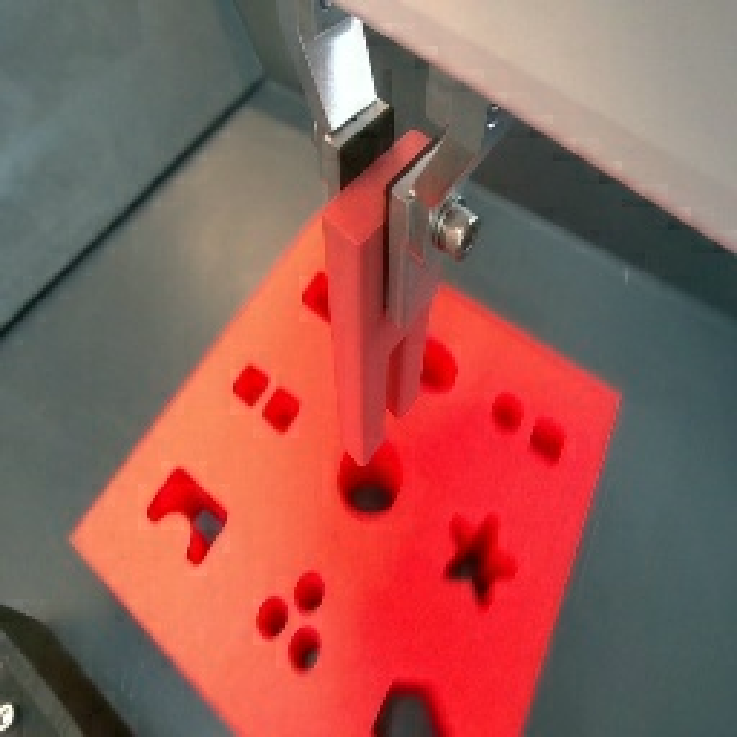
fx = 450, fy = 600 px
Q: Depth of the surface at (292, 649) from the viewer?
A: About 21.9 centimeters
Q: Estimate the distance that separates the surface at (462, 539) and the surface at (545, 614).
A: About 4.8 centimeters
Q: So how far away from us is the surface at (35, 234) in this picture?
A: About 36.8 centimeters
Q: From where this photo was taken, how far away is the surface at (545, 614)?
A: About 22.0 centimeters
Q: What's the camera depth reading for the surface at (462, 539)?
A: About 24.5 centimeters
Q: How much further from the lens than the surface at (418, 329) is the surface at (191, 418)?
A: About 9.7 centimeters
